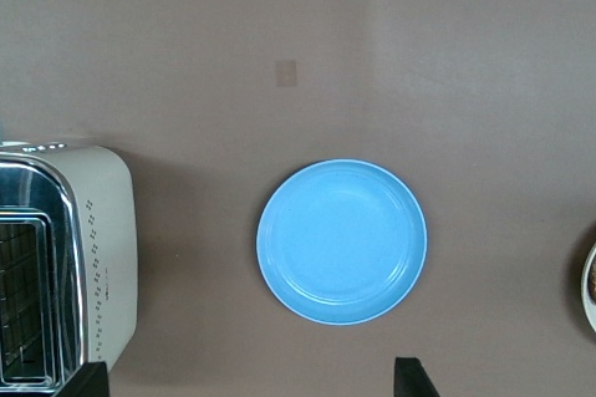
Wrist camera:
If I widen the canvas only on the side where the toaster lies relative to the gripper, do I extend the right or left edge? left
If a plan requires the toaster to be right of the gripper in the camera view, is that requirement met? no
